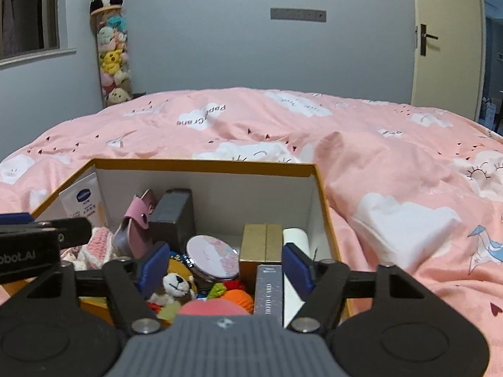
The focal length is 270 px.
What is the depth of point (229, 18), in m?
1.845
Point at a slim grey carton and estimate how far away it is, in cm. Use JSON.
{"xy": [269, 292], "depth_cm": 22.5}
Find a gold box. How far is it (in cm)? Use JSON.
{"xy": [262, 247], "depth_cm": 27.2}
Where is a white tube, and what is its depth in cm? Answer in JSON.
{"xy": [84, 205], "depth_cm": 30.6}
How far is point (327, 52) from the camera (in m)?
1.830
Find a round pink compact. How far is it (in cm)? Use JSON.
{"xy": [213, 258], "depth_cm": 30.2}
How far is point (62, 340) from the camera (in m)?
0.045
